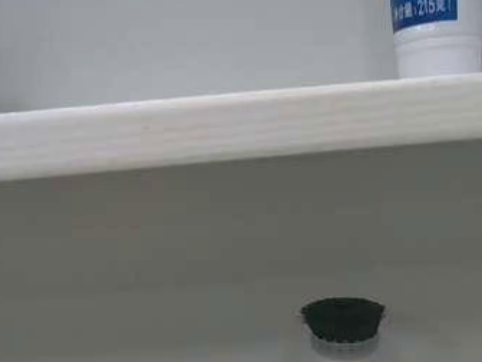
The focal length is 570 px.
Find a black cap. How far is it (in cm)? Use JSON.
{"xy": [339, 321], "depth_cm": 21.9}
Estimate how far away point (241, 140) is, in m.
0.16
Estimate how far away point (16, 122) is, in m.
0.15
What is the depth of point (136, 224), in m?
0.25
